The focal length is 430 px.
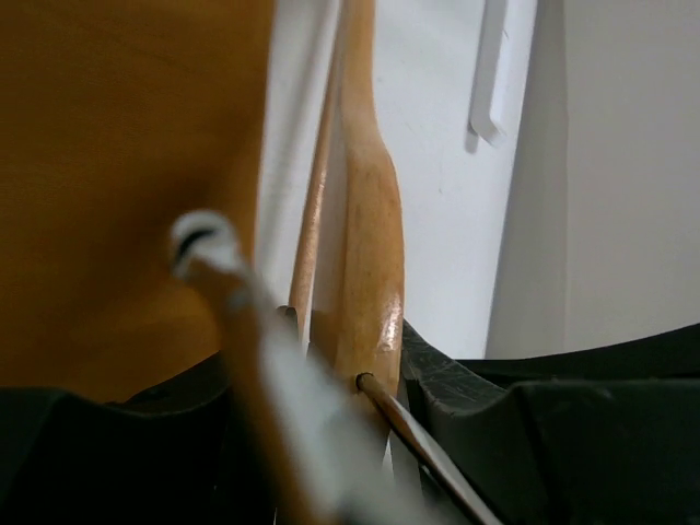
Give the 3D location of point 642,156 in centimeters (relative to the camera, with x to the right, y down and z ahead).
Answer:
(33.2, -12.8, 48.6)

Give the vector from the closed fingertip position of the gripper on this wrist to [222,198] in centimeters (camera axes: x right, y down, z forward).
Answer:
(-5.2, -4.7, 4.0)

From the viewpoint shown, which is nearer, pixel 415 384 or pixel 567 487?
pixel 567 487

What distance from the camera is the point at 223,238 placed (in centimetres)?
19.5

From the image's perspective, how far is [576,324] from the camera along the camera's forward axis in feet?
1.806

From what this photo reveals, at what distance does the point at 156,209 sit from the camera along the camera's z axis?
166 mm

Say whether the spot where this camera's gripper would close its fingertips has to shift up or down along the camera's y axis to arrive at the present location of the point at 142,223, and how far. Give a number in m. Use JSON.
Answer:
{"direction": "up", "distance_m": 0.033}

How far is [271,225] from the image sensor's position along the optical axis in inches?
8.96

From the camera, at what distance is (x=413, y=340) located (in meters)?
0.109

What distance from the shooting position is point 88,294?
15.2cm

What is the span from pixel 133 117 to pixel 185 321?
84 millimetres

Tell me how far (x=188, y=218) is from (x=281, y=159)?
67 mm

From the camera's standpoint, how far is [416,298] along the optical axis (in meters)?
0.373

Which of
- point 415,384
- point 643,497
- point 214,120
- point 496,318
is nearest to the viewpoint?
point 643,497

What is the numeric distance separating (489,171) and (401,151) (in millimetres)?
180

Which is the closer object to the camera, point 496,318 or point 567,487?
point 567,487

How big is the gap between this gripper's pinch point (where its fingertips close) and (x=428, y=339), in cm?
27.4

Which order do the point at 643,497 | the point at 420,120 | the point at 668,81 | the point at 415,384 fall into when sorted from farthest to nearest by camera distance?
the point at 668,81 → the point at 420,120 → the point at 415,384 → the point at 643,497

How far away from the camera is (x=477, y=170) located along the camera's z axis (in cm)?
43.0

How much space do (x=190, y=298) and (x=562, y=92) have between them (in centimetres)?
52.8

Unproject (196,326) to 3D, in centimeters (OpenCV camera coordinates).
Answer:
(-7.0, 2.6, 18.9)

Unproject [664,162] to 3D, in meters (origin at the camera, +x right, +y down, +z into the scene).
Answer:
(0.349, -0.119, 0.474)

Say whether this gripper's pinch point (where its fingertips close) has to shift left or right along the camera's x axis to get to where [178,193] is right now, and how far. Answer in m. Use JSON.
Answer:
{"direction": "left", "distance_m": 0.064}

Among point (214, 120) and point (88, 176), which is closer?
point (88, 176)

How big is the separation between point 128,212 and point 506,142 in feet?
1.409

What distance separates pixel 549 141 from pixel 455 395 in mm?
555

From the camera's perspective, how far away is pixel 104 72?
5.32 inches
